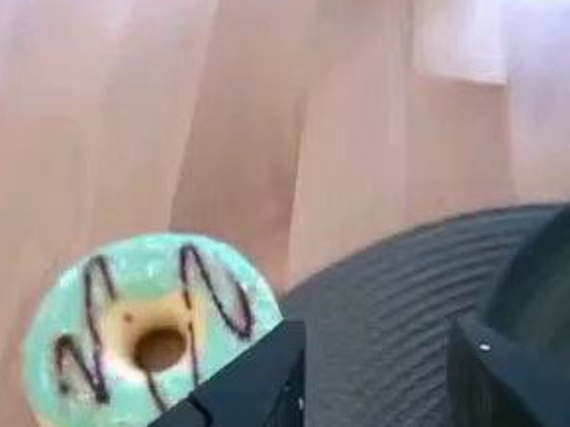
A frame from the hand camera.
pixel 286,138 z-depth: 0.27 metres
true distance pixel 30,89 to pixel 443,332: 0.20 metres
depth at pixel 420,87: 0.29 metres
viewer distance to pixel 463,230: 0.25 metres
